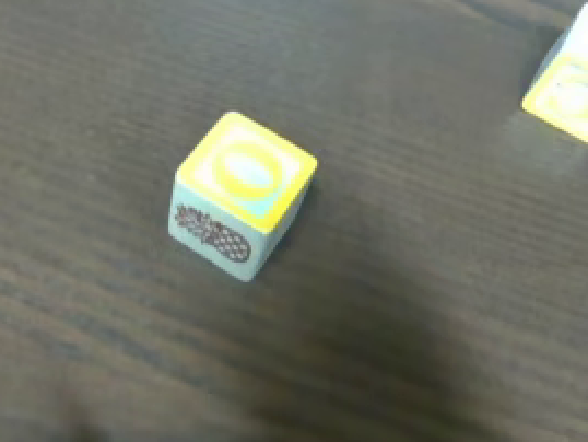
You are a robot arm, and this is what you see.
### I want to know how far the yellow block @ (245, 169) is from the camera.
The yellow block @ (245, 169) sits about 19.2 centimetres away.

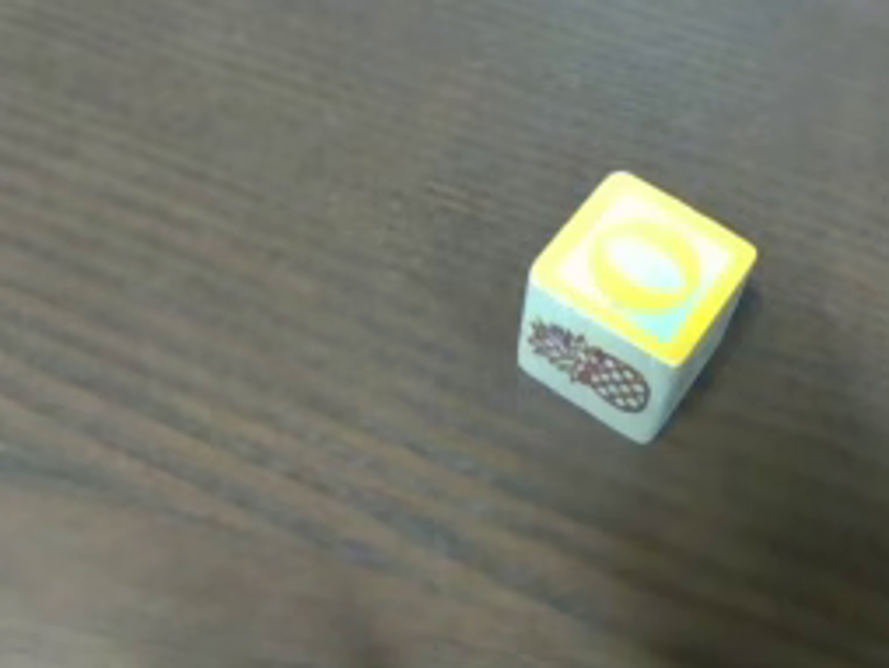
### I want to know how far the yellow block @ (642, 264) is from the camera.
The yellow block @ (642, 264) sits about 19.2 centimetres away.

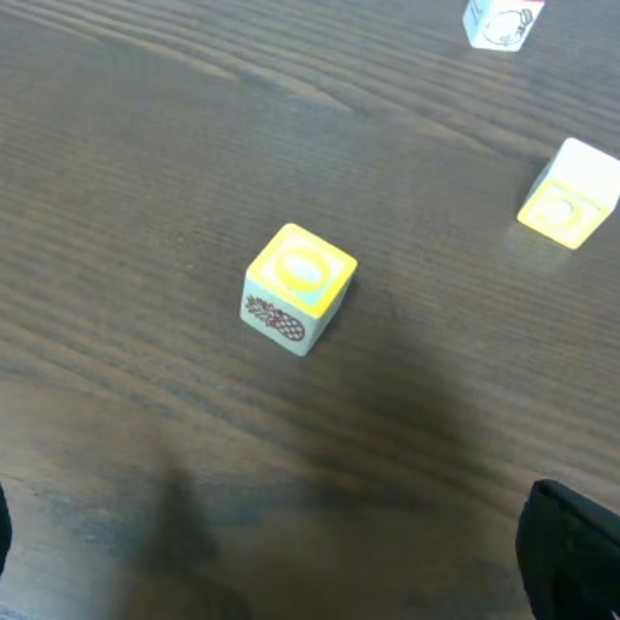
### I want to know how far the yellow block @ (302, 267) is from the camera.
The yellow block @ (302, 267) sits about 19.3 centimetres away.

